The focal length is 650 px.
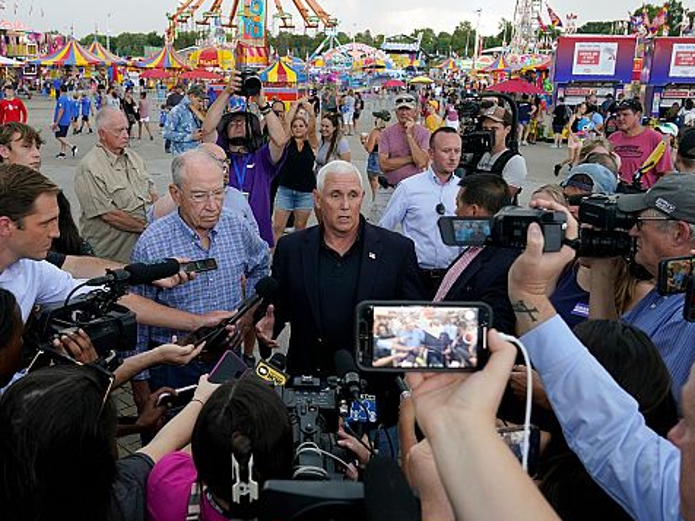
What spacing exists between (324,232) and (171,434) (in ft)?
5.40

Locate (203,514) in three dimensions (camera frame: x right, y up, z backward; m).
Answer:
(-0.37, -0.66, -1.65)

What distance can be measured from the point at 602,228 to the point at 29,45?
76239 mm

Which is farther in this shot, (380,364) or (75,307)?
(75,307)

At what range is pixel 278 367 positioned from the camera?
2.33 metres

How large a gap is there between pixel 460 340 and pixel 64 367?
1062 millimetres

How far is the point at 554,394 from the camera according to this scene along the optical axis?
1604 millimetres

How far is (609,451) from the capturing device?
1.55 metres

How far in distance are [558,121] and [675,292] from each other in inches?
809

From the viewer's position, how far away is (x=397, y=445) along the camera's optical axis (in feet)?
9.25

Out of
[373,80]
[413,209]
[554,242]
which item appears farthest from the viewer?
[373,80]

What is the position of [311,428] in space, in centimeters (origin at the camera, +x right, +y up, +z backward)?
(-10, -48, -185)

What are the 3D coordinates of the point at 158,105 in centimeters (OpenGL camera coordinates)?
(-1054, 863, -3552)

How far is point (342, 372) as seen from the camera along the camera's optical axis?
2393 mm

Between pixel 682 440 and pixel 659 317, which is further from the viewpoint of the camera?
pixel 659 317

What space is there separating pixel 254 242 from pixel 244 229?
0.33 ft

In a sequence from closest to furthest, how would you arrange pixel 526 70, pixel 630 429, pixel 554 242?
pixel 630 429 < pixel 554 242 < pixel 526 70

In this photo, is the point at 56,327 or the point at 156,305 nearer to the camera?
the point at 56,327

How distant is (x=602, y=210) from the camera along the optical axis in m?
2.53

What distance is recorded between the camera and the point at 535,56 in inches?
1811

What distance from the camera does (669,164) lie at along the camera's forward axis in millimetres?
7328

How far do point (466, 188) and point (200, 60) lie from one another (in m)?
30.3

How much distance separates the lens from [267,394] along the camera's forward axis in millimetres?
1642
